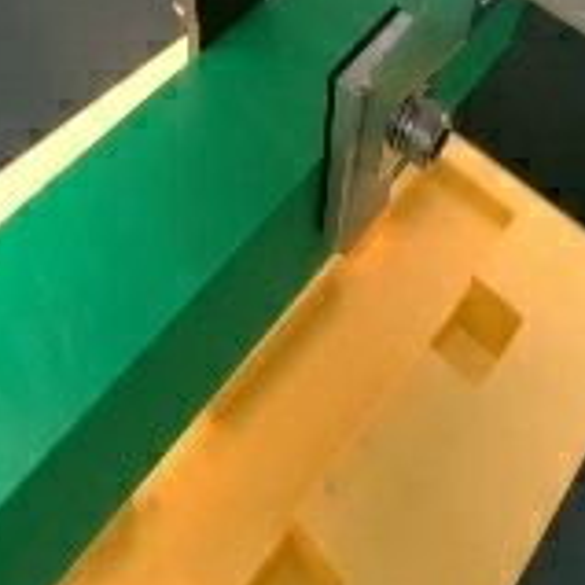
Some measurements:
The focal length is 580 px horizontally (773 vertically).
How much distance separates the camera from pixel [196, 237] in cm? 11.0
How much distance separates the camera from pixel [182, 413] in cm? 12.1
How much distance separates the camera from pixel [502, 93] in cm? 31.1
How much distance separates the camera from pixel [229, 207] in cm? 11.4
How much distance separates the camera from pixel [193, 57] in cm? 13.6
How much distance separates the camera from pixel [200, 255] in cm? 10.9
what depth is pixel [447, 226] at
Report lengths in cm. 25.2
